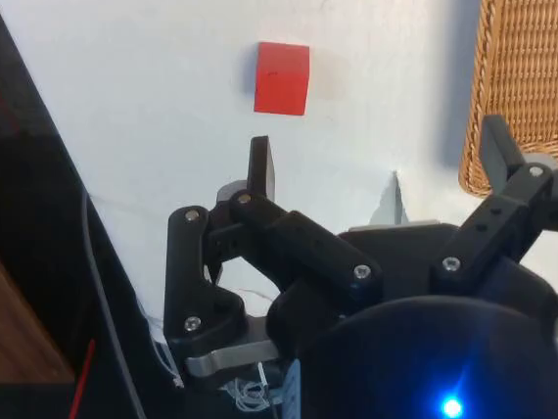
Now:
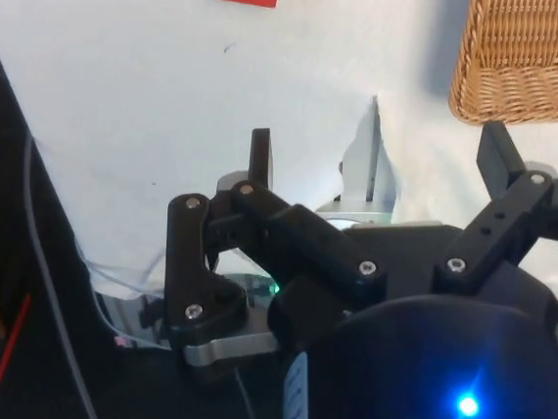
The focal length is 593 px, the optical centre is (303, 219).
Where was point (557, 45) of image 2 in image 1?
[555, 124]
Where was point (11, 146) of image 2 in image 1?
[69, 201]
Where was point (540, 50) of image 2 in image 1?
[540, 129]
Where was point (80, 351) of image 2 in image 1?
[142, 393]
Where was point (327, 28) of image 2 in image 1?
[349, 121]
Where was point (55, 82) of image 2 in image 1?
[119, 175]
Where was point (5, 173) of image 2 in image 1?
[65, 227]
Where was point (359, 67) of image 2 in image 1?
[379, 149]
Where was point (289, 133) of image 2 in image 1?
[321, 204]
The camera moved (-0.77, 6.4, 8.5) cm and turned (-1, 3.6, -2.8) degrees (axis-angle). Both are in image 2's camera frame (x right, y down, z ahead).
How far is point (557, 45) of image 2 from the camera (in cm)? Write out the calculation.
Same point in image 1: (555, 124)
Lens distortion: small
Without the rotation = (555, 124) rotated by (1, -3.6, 2.8) degrees = (517, 127)
Disparity in y = 127 - 45 = 82 px
Pixels from centre = 127 - 219 = -92 px
Depth = (focal length * move down - pixels from centre * move ahead) / disparity = (593 * 6.4 - (-92) * 8.5) / 82 = (3795.2 - (-782)) / 82 = 4577.2 / 82 = 55.8 cm
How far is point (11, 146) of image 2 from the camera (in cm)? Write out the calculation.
Same point in image 1: (69, 201)
Lens distortion: small
Without the rotation = (69, 201) rotated by (1, -3.6, 2.8) degrees = (26, 177)
Disparity in y = 177 - 146 = 31 px
Pixels from centre = 177 - 219 = -42 px
Depth = (focal length * move down - pixels from centre * move ahead) / disparity = (593 * 6.4 - (-42) * 8.5) / 31 = (3795.2 - (-357)) / 31 = 4152.2 / 31 = 133.9 cm
